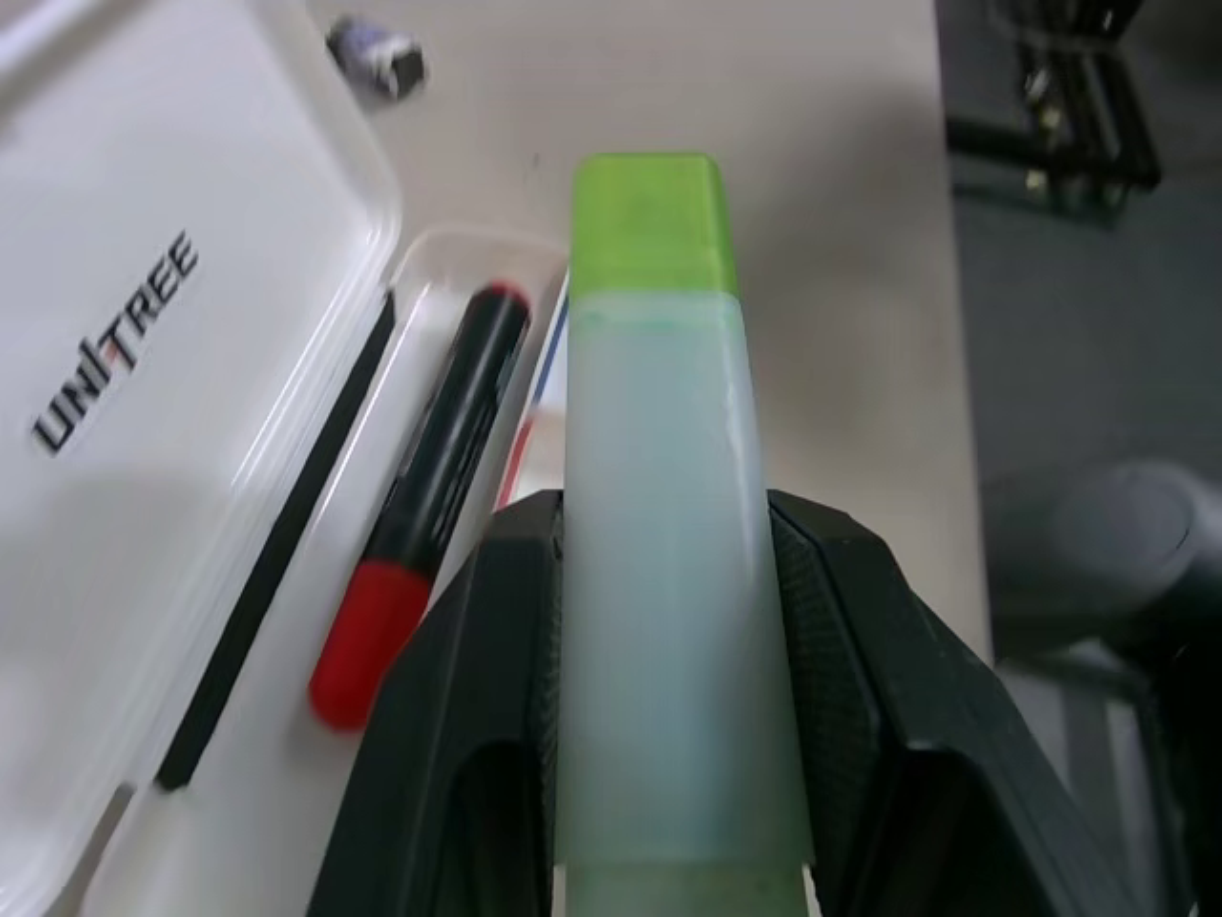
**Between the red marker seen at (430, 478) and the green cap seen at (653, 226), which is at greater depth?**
I think the red marker.

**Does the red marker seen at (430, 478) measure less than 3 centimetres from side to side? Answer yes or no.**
yes

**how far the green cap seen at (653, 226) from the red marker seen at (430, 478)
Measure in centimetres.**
I get 9.8 centimetres.

